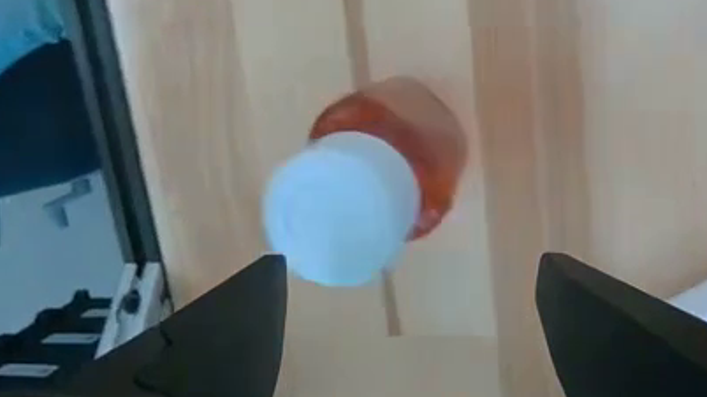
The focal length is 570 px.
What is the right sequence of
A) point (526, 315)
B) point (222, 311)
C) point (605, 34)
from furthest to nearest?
1. point (526, 315)
2. point (605, 34)
3. point (222, 311)

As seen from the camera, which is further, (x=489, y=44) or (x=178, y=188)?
(x=178, y=188)

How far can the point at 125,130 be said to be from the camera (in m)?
0.238

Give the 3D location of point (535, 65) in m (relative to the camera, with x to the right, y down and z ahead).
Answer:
(0.062, -0.045, 0.191)

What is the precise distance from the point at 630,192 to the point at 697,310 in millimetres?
44

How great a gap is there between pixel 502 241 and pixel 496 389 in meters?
0.062

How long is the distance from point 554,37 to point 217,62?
0.125 meters

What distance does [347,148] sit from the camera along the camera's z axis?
127mm

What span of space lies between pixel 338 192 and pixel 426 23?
0.097 metres

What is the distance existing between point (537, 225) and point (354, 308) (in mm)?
80

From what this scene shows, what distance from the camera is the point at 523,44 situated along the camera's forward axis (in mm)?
190

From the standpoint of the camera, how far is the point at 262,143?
0.225 m

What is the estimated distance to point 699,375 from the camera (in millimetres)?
63

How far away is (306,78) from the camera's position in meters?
0.213

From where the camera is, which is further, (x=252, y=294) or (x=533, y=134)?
(x=533, y=134)

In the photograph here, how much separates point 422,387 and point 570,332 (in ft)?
0.509

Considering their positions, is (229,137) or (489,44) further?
(229,137)

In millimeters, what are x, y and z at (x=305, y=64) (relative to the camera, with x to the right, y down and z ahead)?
(-18, -50, 211)

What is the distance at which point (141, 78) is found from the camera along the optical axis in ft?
0.758

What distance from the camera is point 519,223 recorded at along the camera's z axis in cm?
20.7

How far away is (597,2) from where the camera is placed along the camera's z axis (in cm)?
18.0

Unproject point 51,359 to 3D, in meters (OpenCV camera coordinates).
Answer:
(-0.205, 0.109, 0.391)

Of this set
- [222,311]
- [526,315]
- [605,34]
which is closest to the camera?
[222,311]
